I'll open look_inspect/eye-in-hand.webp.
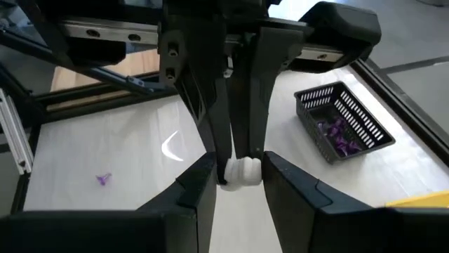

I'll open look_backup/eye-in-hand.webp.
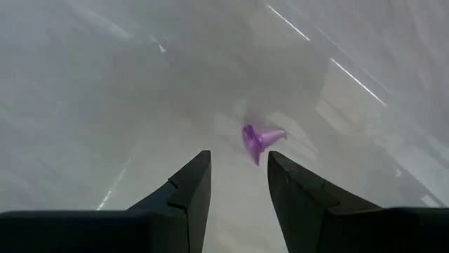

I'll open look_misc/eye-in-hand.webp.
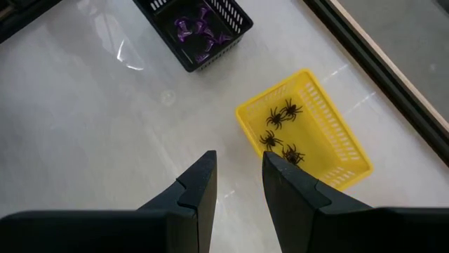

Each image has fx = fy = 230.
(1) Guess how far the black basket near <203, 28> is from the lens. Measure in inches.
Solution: 14.4 inches.
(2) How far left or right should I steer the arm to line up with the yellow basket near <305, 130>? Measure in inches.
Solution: 4.4 inches to the right.
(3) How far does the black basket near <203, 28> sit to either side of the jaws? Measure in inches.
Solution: 1.7 inches to the left.
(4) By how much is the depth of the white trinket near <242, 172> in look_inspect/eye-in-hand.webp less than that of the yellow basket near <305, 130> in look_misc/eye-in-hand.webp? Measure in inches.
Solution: 9.1 inches.
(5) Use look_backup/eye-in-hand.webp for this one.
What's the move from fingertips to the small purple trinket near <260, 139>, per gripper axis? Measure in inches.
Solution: 0.4 inches to the right, 0.2 inches up, 0.7 inches forward.
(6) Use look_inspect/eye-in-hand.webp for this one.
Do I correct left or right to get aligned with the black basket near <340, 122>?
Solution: Right.
